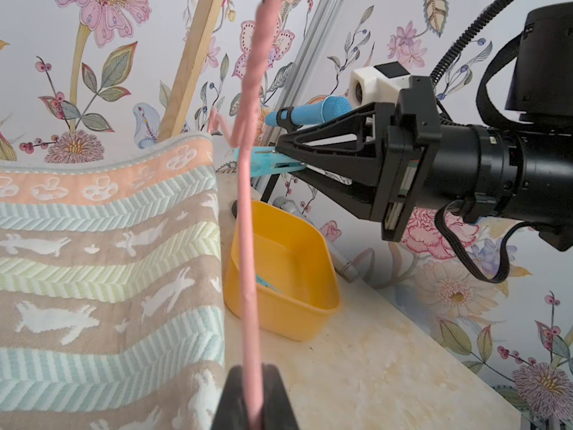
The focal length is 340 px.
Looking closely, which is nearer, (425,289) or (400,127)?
(400,127)

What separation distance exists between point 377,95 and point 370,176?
10.2 cm

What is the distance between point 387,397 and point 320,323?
4.94 inches

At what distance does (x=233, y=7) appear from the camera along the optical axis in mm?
614

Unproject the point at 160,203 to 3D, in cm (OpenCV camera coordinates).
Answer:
(-10.2, -1.0, 26.3)

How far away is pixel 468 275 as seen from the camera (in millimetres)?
688

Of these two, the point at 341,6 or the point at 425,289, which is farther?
the point at 341,6

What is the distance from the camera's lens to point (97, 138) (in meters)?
0.547

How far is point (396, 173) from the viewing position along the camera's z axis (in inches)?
8.31

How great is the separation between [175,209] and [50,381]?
124mm

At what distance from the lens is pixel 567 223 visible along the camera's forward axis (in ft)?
0.742

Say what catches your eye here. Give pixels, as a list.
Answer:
- pink hanger (245, 233)

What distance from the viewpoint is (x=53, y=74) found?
446mm

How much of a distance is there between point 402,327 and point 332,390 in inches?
9.97

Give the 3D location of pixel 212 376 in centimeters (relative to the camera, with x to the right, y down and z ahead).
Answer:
(-3.6, 7.1, 16.2)

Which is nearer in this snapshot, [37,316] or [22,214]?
[37,316]

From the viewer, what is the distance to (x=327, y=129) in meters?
0.249

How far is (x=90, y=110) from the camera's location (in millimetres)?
513
